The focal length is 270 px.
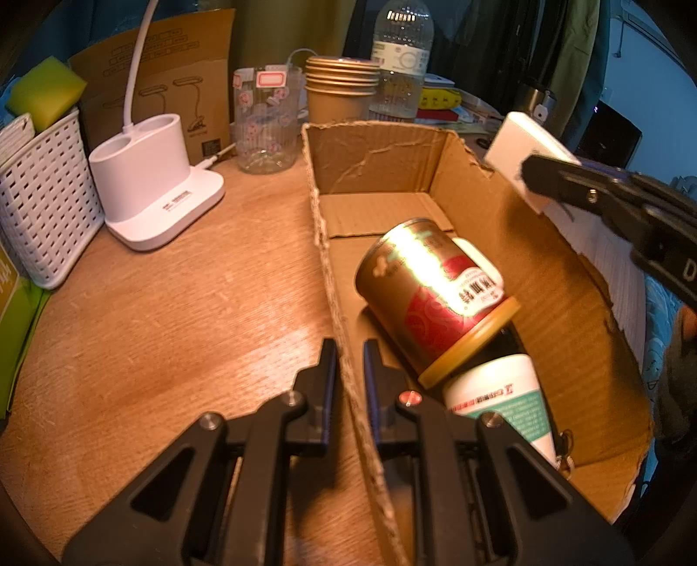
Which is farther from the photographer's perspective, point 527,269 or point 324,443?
point 527,269

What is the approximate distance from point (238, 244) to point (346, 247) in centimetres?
7.5

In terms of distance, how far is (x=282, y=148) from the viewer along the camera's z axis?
0.723 feet

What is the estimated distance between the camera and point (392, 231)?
0.373 ft

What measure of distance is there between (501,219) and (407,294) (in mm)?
103

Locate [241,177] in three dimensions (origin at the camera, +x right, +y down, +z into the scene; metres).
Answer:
(-0.099, -0.100, 0.229)

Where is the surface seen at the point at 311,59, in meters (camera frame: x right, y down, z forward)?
(-0.031, -0.204, 0.182)

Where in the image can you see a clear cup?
(266, 118)

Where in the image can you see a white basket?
(39, 192)

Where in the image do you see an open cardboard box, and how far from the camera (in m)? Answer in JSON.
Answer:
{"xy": [562, 279], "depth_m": 0.109}

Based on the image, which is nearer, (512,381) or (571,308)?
(512,381)

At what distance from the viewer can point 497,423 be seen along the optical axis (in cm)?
6.2

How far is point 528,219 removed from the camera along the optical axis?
130 millimetres

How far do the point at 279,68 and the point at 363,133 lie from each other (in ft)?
0.403

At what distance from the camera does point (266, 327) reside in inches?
5.45

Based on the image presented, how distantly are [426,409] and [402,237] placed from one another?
0.229 ft

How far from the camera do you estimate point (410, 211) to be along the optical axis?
210 mm

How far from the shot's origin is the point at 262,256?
0.170 m

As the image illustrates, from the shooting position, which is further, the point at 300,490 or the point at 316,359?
the point at 316,359

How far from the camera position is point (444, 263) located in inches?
4.02
